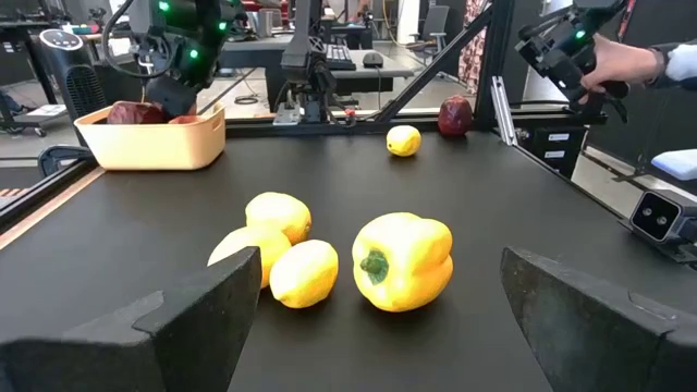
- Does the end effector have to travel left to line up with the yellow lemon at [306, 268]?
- Yes.
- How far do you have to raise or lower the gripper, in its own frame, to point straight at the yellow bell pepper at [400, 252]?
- It's 7.7 cm down in the gripper's frame.
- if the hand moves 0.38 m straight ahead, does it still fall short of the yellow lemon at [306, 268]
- No.
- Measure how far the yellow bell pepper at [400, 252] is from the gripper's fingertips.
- Looks like 17.0 cm.
